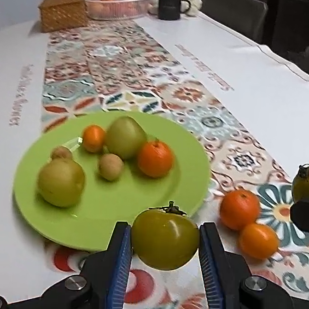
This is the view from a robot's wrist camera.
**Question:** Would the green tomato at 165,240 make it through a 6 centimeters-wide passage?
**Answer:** yes

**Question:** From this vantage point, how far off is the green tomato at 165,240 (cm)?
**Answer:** By my estimate, the green tomato at 165,240 is 11.2 centimeters from the camera.

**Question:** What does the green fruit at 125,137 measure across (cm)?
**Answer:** The true width of the green fruit at 125,137 is 4.4 centimeters.

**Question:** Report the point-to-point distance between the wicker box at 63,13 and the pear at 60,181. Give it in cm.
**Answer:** The segment joining the wicker box at 63,13 and the pear at 60,181 has a length of 78.1 centimeters.

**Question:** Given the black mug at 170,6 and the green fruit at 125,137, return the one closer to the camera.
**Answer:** Between the black mug at 170,6 and the green fruit at 125,137, the one more in the foreground is the green fruit.

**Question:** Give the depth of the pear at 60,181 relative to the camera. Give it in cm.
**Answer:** The pear at 60,181 sits 25.4 centimeters from the camera.

